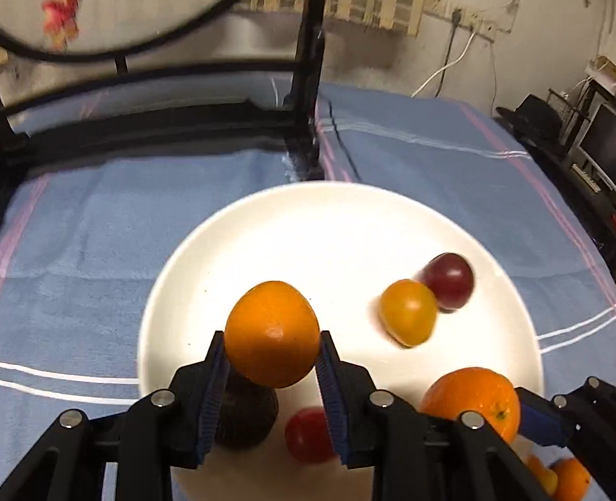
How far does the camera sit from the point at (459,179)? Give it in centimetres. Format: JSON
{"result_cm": 35.6}
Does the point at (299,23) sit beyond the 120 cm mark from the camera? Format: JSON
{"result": false}
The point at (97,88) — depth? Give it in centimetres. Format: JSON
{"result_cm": 20.4}
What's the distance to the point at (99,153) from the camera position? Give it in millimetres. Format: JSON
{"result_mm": 252}
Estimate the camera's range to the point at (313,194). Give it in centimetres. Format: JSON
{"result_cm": 23.7}
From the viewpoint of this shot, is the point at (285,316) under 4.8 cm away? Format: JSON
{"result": false}
